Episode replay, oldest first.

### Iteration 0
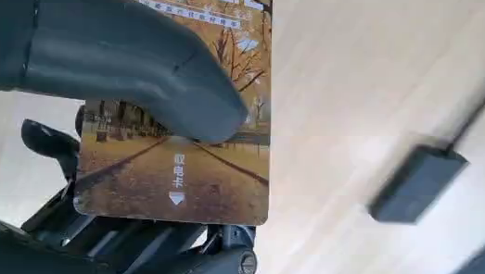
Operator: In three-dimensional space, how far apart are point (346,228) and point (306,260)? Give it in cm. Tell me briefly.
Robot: Best guess: 4.5 cm.
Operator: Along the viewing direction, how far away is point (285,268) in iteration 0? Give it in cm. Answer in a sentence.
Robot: It's 34.0 cm away.

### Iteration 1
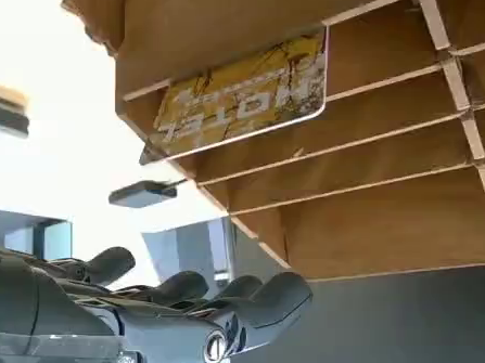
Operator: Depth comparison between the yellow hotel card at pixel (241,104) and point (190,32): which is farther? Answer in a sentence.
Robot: It's point (190,32).
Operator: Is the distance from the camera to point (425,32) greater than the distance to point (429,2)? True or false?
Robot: true
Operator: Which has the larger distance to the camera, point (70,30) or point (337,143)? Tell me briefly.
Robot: Looks like point (70,30).

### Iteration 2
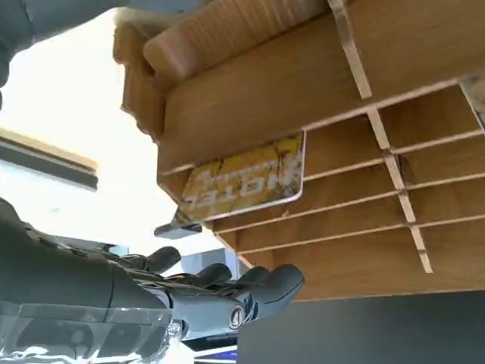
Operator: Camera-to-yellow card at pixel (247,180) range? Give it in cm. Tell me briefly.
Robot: About 12.4 cm from the camera.
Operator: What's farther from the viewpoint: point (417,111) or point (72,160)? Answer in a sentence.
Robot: Point (72,160) sits farther back.

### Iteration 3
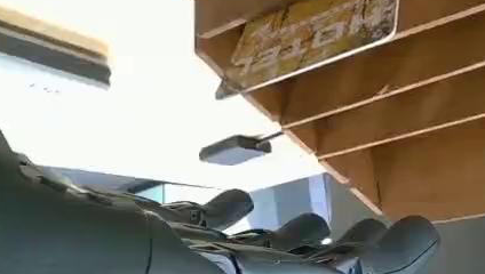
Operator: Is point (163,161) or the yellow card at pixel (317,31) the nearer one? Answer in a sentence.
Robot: Pretty sure it's the yellow card at pixel (317,31).
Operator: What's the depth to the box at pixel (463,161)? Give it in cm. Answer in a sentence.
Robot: That's 22.2 cm.
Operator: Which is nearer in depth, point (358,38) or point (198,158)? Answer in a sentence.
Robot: Point (358,38) is nearer.
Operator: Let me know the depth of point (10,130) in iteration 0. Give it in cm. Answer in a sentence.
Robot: The depth is 17.6 cm.
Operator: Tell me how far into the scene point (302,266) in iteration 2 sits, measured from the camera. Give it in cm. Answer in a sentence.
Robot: Point (302,266) in iteration 2 sits about 23.9 cm away.

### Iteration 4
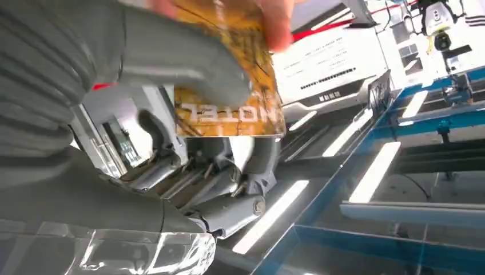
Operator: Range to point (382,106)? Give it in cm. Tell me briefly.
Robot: Around 448.2 cm.
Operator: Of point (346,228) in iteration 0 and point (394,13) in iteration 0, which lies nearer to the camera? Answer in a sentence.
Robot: Point (394,13) in iteration 0 is closest.
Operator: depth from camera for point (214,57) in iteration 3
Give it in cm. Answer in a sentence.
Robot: Point (214,57) in iteration 3 sits about 17.8 cm away.
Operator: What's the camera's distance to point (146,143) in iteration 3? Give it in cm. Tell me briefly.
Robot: Close to 54.9 cm.
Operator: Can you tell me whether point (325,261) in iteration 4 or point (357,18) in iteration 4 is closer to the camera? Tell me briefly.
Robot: Point (325,261) in iteration 4, by the look of it.
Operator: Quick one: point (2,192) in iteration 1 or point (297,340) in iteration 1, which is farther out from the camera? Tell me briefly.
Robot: Farther: point (2,192) in iteration 1
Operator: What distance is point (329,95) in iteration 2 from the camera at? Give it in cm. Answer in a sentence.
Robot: I'd estimate 12.7 cm.
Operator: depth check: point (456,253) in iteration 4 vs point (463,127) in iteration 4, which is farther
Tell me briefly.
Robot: point (463,127) in iteration 4
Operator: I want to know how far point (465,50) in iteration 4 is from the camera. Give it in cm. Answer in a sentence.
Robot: It's roughly 399.3 cm from the lens.
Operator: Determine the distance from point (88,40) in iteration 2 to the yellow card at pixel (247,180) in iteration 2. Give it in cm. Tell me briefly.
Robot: Close to 13.2 cm.
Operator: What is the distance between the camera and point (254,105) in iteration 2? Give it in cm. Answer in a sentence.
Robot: It's 14.4 cm away.
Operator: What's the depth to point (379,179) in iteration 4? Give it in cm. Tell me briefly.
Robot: 264.7 cm or so.
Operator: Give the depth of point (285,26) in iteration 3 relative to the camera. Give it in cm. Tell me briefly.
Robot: 14.1 cm, roughly.
